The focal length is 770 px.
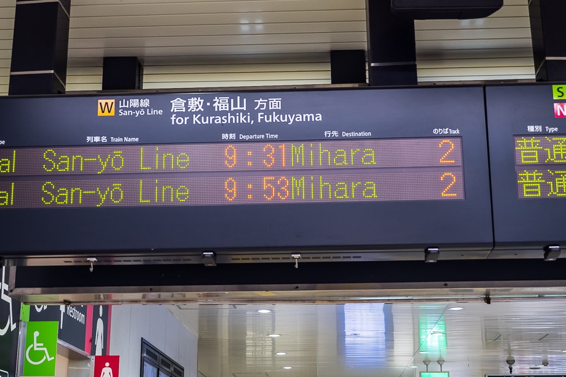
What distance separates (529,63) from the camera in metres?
4.14

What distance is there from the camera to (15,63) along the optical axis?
3.25 meters

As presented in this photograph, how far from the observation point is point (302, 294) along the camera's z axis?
3430 millimetres

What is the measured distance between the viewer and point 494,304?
8854mm

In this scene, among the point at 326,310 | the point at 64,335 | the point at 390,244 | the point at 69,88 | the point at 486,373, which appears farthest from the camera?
the point at 486,373

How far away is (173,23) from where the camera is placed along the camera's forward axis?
12.0 feet

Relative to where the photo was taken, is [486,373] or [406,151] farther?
[486,373]

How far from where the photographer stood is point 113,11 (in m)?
3.53

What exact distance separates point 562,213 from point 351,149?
795 millimetres

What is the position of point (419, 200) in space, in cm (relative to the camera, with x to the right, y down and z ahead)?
(50, 5, 284)

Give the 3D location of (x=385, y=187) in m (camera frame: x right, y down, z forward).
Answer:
(0.38, 0.00, 2.86)

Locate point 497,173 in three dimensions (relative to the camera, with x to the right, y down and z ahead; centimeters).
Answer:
(79, -6, 287)

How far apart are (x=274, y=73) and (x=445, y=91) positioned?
4.64 feet

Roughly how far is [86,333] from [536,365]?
32.3 feet

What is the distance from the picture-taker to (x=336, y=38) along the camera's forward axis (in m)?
3.82

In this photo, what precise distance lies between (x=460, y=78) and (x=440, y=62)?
25cm

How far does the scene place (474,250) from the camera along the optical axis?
2818 millimetres

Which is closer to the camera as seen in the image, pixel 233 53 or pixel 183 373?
pixel 233 53

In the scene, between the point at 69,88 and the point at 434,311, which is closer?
the point at 69,88

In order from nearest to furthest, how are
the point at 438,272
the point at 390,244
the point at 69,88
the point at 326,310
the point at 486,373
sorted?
the point at 390,244 < the point at 438,272 < the point at 69,88 < the point at 326,310 < the point at 486,373

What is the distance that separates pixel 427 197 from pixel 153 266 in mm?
1270

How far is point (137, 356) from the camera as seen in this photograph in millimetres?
7746

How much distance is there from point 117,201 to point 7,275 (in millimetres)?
2083
